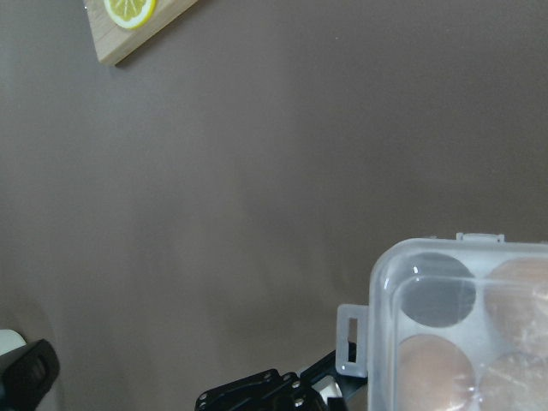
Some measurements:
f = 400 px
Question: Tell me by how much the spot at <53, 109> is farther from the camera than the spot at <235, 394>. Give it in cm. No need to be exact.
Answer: 22 cm.

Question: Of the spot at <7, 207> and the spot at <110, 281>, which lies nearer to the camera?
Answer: The spot at <110, 281>.

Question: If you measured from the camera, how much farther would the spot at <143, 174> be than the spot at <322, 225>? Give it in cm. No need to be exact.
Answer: 10 cm.

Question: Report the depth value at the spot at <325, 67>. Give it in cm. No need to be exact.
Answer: 27 cm.

